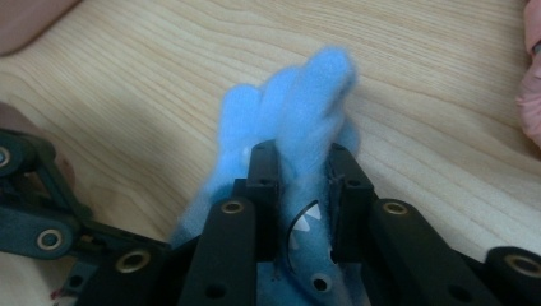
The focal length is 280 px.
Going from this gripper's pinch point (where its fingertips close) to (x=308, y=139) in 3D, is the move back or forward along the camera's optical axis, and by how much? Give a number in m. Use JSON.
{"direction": "back", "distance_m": 0.032}

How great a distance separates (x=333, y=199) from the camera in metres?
0.076

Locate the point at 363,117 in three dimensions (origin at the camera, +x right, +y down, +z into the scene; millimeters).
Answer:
(41, -15, 121)

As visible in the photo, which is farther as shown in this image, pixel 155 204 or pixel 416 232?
pixel 155 204

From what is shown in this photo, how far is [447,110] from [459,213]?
0.043 m

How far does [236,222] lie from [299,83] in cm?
4.5

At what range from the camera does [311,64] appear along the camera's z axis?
8.1cm

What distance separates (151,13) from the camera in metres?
0.186

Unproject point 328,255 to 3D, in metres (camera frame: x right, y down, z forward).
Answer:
(0.016, 0.028, 0.075)

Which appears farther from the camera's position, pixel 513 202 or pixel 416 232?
pixel 513 202

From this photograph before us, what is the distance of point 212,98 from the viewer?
0.471 feet

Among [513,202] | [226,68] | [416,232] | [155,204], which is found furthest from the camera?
[226,68]

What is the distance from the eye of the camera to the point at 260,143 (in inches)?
3.62

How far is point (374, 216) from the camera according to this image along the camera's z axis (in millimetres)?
66

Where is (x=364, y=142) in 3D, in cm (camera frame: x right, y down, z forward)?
(3.9, -0.4, 11.6)

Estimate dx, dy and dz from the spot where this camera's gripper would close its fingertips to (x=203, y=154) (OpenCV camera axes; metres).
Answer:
(-0.040, -0.005, 0.018)

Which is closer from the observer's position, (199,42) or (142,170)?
(142,170)

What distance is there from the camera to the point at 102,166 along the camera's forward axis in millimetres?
141

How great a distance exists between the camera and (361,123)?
0.394ft

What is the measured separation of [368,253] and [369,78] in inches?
3.43

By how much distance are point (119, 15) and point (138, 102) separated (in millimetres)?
85

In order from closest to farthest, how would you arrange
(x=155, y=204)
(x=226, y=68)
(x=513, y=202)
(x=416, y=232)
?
(x=416, y=232), (x=513, y=202), (x=155, y=204), (x=226, y=68)

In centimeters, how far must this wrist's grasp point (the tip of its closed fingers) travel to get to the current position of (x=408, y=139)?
4.9

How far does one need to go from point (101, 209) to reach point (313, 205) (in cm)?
10.6

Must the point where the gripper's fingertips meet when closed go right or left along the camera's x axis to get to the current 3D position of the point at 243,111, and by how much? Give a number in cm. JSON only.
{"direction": "left", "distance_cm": 1.9}

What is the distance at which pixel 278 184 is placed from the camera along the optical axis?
82 mm

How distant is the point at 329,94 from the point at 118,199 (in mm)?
110
